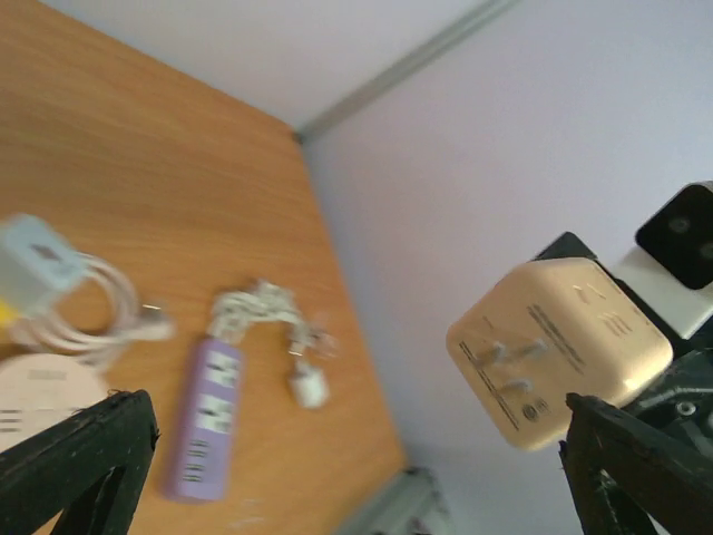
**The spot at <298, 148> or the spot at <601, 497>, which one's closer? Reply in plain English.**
Of the spot at <601, 497> and the spot at <298, 148>, the camera is closer to the spot at <601, 497>.

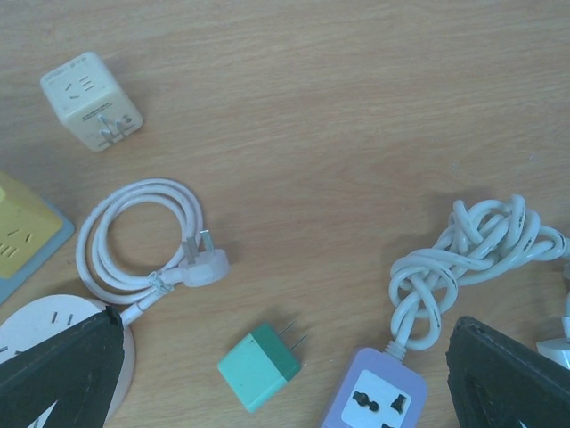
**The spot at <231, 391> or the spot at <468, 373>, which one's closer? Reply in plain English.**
Of the spot at <468, 373> and the spot at <231, 391>, the camera is closer to the spot at <468, 373>.

